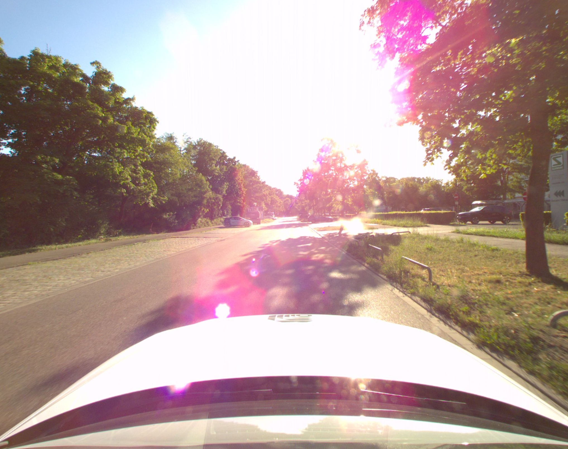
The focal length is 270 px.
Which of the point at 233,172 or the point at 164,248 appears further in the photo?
the point at 233,172

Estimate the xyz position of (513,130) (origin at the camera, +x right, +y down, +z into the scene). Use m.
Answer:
(4.78, -1.94, 5.50)

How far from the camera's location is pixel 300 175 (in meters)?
61.1

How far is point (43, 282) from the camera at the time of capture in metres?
7.41

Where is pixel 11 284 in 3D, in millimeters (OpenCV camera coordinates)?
(-7022, 1514, 7137)

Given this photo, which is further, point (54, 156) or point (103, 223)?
point (103, 223)

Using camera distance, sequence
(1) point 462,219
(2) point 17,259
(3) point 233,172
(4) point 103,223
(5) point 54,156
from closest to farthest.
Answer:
1. (2) point 17,259
2. (5) point 54,156
3. (4) point 103,223
4. (1) point 462,219
5. (3) point 233,172

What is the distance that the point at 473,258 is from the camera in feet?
25.8

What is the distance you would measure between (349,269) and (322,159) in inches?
773

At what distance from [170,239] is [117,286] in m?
14.4

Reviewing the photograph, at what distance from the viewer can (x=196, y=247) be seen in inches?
606

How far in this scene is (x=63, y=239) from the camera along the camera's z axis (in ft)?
55.0

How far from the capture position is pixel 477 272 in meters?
6.12

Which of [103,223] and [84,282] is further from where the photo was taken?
[103,223]

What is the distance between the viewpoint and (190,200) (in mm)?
31854

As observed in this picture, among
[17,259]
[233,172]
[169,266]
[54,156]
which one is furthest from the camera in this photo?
[233,172]

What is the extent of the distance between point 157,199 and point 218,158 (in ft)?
114

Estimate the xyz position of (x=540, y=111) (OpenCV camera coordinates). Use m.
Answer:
(4.15, -1.81, 4.25)

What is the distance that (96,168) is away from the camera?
16.1 m

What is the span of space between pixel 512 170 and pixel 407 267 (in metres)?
44.5

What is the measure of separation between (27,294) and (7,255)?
8805 mm

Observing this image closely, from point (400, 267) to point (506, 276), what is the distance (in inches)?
80.6

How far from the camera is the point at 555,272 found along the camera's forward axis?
571 centimetres
